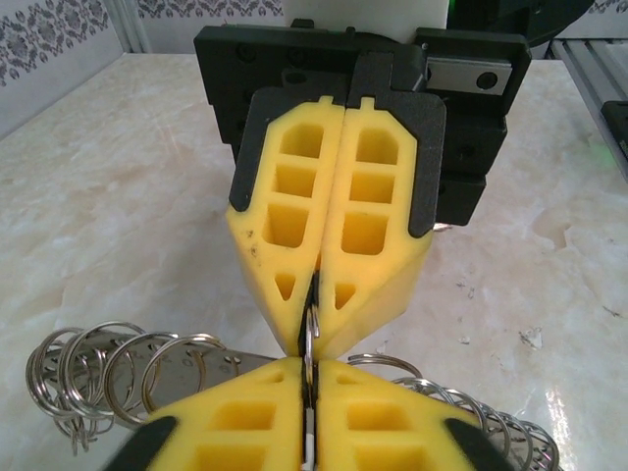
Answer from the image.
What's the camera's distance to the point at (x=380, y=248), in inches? 3.8 inches
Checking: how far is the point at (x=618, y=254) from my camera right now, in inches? 11.3 inches
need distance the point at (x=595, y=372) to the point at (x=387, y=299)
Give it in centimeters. 21.2 centimeters
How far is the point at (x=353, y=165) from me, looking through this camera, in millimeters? 95 millimeters
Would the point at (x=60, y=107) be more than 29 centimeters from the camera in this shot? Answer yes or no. yes
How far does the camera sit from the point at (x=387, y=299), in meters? 0.094 meters
